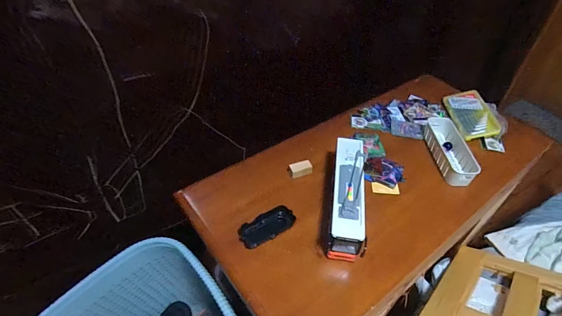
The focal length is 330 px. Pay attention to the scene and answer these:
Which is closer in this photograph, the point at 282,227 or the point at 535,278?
the point at 282,227

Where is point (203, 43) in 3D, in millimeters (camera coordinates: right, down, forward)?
(-186, -279, 833)

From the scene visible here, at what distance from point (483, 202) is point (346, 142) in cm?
34.6

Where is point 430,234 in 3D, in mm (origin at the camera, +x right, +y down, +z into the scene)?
(309, 159, 659)

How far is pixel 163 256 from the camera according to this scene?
813 millimetres

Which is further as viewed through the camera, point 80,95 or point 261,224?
point 80,95

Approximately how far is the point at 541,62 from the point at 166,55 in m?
2.132

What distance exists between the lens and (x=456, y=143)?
821 mm

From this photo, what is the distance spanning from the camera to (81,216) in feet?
2.947

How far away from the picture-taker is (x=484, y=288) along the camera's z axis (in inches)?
33.73

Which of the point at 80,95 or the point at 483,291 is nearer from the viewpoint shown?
the point at 80,95

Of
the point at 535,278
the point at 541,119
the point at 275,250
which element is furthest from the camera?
the point at 541,119

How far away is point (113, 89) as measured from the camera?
30.68 inches

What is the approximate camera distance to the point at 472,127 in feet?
2.877

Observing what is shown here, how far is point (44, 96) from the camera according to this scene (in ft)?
2.123

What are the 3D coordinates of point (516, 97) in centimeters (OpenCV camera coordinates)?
(137.9, -35.2, 186.4)

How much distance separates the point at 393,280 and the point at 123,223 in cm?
78.7

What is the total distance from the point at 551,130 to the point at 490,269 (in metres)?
1.369

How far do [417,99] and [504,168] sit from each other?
31.8 centimetres

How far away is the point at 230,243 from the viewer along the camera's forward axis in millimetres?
634

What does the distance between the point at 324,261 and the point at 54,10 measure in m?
0.649

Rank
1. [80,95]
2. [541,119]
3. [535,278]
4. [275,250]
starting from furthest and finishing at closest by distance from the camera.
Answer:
[541,119], [535,278], [80,95], [275,250]

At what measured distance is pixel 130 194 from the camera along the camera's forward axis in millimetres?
969
